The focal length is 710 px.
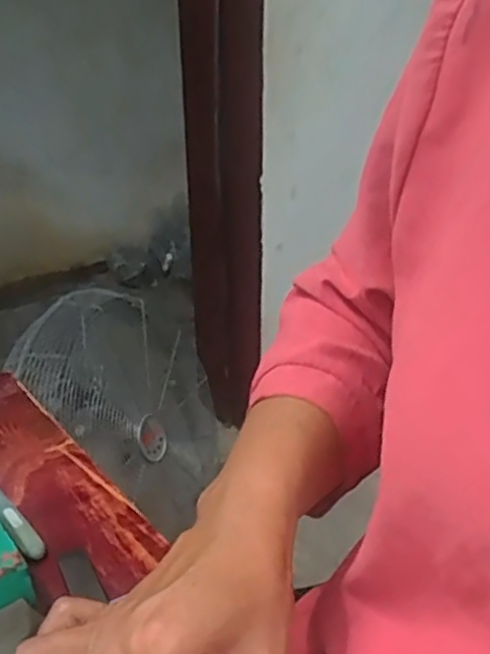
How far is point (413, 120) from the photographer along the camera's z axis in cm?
31.4

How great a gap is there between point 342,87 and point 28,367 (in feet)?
2.919

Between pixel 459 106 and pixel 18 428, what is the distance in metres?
0.377

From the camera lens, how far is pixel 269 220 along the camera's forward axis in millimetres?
1617

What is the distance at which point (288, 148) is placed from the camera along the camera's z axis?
1.592 metres

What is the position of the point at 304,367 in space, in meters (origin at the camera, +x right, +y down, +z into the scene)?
(0.030, 0.024, 0.374)

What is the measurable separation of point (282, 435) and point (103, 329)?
90.1 centimetres

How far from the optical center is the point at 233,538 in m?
0.275

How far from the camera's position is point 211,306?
1.857 metres

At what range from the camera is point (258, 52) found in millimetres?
1556

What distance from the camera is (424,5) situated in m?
1.597

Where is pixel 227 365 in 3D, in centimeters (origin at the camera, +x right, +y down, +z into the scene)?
(-4.8, 11.2, 186.8)

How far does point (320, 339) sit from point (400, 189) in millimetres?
89

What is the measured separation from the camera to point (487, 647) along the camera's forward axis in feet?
0.838

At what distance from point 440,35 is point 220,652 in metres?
0.243

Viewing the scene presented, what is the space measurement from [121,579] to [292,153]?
4.300 feet

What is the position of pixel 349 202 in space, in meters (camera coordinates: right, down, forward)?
(0.219, -0.246, 1.692)

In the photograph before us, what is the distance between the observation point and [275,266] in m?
1.664
